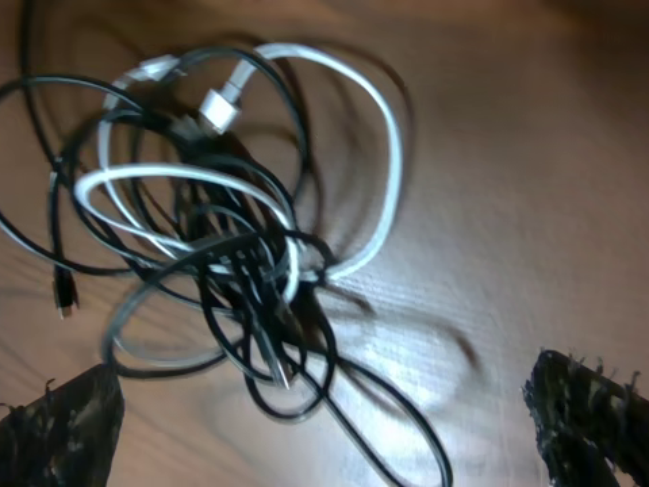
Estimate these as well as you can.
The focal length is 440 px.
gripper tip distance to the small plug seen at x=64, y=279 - 25.3 centimetres
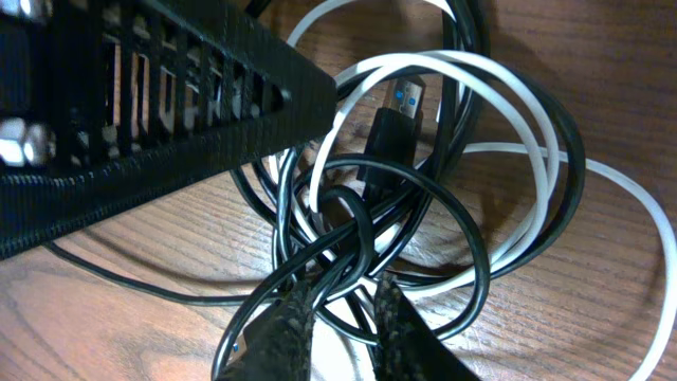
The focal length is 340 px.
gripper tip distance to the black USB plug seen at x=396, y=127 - 6.5 centimetres
